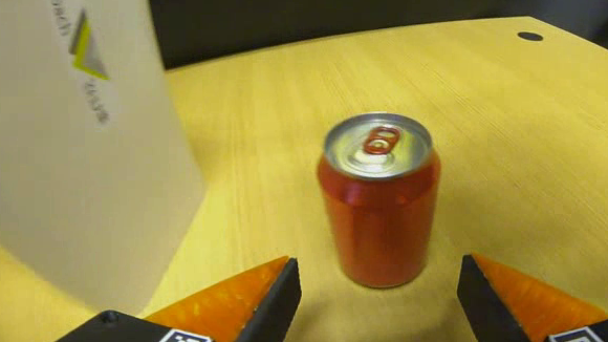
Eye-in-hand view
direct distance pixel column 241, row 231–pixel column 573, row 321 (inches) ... 8.8
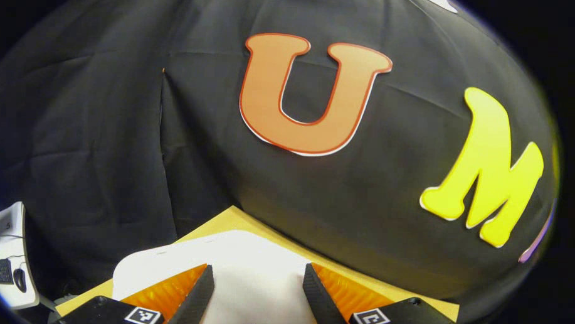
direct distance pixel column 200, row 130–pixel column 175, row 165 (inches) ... 6.8
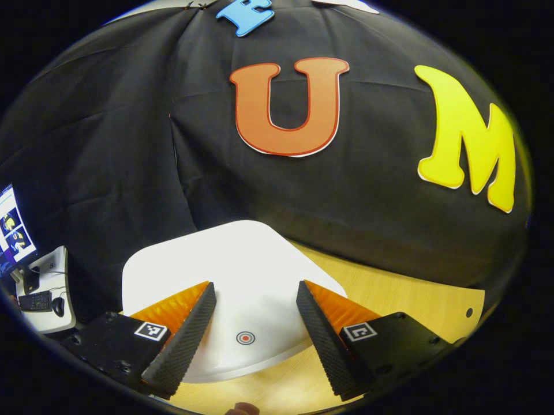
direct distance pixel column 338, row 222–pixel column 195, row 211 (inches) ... 19.3
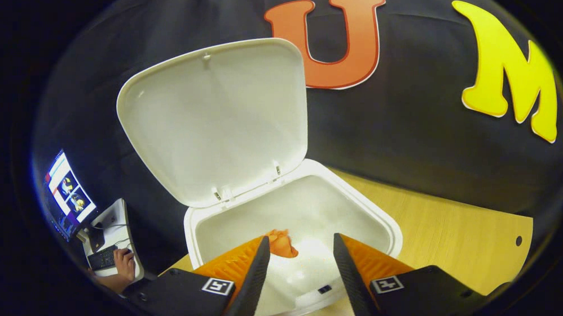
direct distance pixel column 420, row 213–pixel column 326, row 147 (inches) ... 14.7
